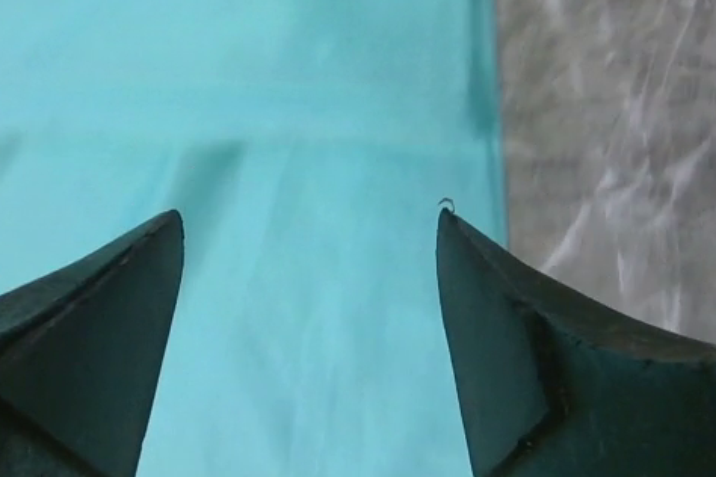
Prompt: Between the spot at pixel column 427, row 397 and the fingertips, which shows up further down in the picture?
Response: the spot at pixel column 427, row 397

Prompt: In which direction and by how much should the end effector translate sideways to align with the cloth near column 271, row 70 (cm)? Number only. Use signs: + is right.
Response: -1.9

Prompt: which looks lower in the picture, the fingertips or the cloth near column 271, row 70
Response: the fingertips

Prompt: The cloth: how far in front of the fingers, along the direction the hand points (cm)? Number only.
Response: 10.1

